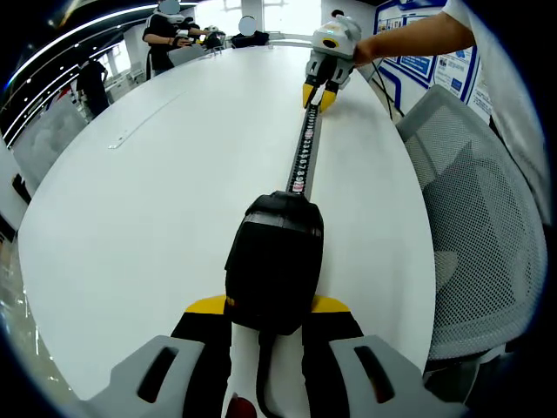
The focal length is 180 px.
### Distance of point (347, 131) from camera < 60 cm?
yes

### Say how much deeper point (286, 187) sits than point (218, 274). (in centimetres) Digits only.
5.2

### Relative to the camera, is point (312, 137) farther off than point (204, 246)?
yes

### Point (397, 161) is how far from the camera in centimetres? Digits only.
23.9

